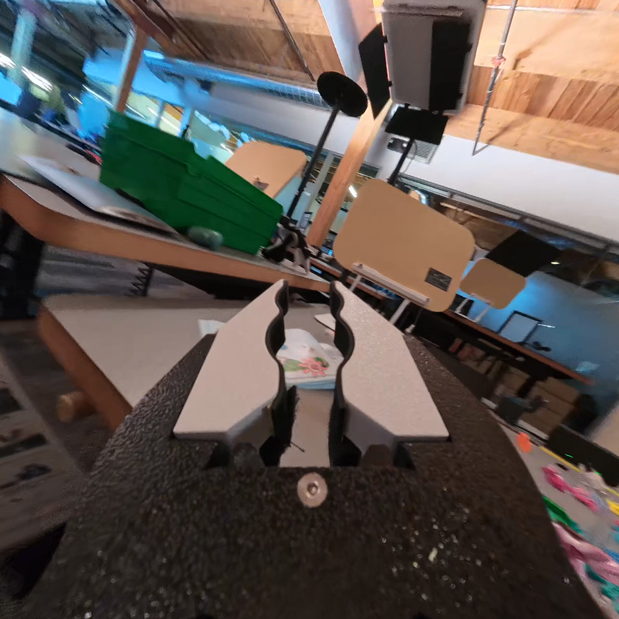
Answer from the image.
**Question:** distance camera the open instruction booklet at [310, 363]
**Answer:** Roughly 356 millimetres

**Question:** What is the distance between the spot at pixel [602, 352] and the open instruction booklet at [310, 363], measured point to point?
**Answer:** Roughly 4489 millimetres

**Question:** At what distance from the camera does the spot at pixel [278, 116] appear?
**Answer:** Roughly 4635 millimetres

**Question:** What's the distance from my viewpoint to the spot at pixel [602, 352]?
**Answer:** Roughly 3115 millimetres

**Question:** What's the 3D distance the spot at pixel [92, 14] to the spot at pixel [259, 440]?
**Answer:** Roughly 7956 millimetres

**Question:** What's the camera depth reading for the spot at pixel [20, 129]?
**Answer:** Roughly 775 millimetres

